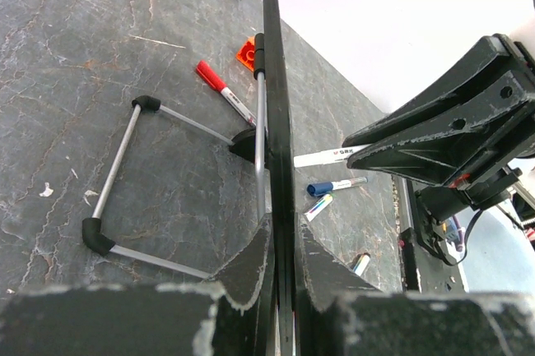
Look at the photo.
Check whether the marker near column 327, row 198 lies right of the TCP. Yes
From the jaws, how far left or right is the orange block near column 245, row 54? 6.0 cm left
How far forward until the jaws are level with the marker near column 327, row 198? 16.7 cm
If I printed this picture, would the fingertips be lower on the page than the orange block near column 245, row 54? Yes
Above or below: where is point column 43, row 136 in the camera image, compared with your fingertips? Above
